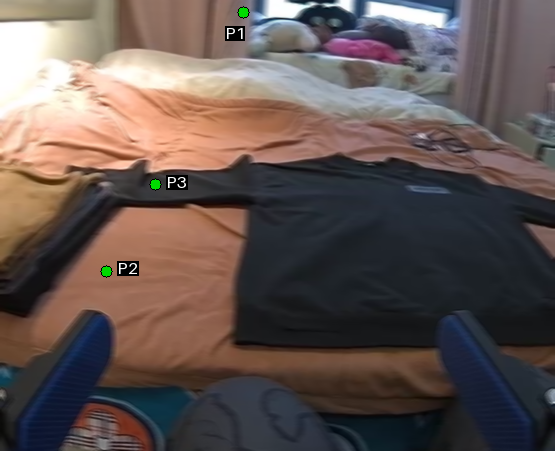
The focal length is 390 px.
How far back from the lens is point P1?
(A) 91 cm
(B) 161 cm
(B)
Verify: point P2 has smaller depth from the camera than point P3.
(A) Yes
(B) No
(A)
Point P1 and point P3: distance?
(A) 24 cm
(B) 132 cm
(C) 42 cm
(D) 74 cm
(B)
